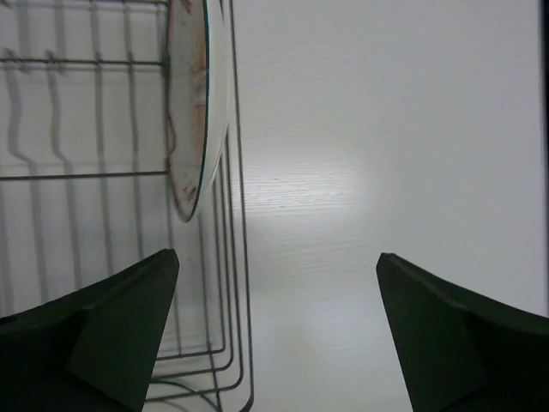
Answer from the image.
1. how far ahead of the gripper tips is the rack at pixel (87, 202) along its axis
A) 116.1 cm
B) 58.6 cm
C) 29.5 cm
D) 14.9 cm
D)
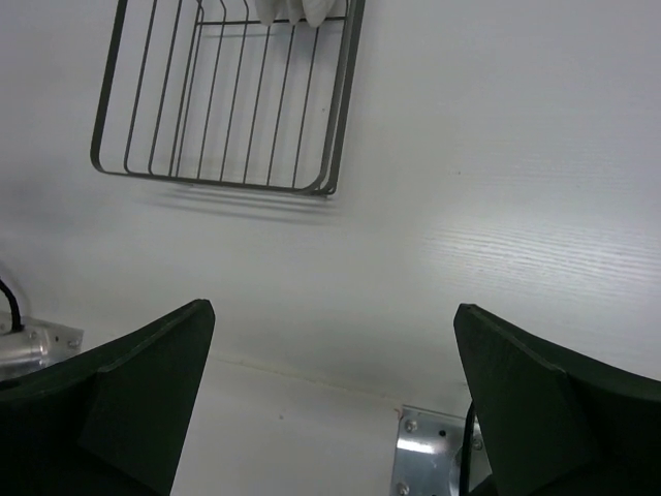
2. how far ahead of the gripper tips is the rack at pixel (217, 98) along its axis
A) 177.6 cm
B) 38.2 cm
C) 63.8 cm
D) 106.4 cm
B)
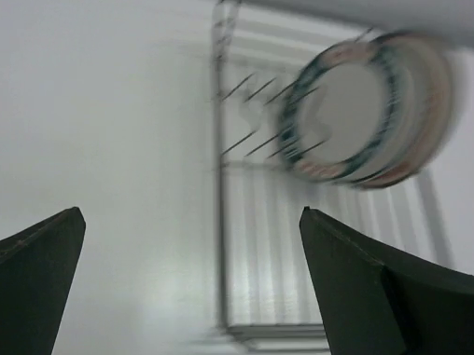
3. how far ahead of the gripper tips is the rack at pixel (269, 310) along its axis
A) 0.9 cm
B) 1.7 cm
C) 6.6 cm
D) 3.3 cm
C)
